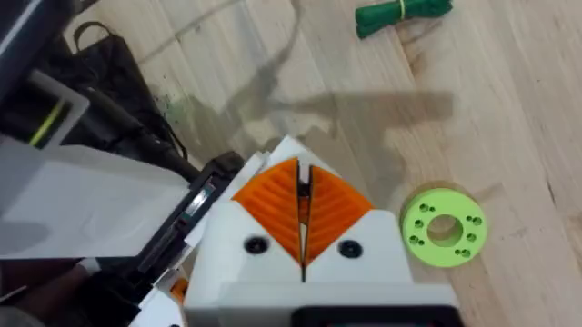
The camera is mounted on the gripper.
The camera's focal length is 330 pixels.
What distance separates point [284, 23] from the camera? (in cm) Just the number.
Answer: 37.0
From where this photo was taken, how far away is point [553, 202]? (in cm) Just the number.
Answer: 36.7
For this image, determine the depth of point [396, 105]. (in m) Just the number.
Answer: 0.370
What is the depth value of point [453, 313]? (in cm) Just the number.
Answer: 8.8
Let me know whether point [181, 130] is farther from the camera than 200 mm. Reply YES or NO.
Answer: YES
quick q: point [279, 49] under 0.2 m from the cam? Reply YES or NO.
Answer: NO
